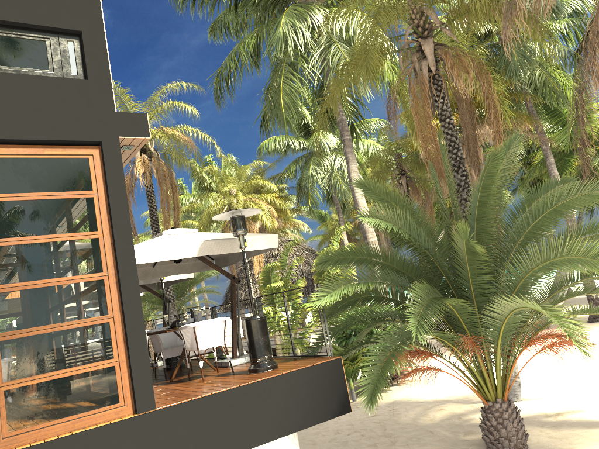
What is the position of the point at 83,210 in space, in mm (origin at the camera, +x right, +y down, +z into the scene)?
(-2310, -41, 5542)

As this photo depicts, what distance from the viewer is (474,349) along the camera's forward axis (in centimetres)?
746

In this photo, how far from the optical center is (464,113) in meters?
11.2

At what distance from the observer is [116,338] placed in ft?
17.7

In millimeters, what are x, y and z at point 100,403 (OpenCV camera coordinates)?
(-1994, 1894, 5192)

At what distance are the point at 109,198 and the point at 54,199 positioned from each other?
0.53 metres

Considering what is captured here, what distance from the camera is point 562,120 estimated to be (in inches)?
1034

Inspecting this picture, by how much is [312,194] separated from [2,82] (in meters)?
27.1

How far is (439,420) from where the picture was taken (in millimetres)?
9487

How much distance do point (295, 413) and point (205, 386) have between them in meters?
1.16

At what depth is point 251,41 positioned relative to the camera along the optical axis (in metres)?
16.3

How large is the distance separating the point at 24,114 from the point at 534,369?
41.7 ft

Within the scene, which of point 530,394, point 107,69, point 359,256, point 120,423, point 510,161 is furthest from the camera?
point 530,394

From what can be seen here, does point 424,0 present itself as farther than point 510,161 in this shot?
Yes

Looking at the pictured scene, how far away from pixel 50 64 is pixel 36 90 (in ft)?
1.39

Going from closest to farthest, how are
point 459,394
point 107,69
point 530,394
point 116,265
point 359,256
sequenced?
point 116,265
point 107,69
point 359,256
point 530,394
point 459,394

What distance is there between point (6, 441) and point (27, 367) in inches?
25.3

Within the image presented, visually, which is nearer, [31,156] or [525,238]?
[31,156]

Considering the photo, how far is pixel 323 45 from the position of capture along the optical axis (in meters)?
15.7

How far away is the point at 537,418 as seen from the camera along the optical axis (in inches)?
335

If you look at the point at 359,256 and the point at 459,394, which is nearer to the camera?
the point at 359,256

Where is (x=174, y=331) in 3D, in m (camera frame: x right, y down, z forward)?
(-1.87, 1.76, 7.77)

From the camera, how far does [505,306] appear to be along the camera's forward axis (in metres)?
6.61
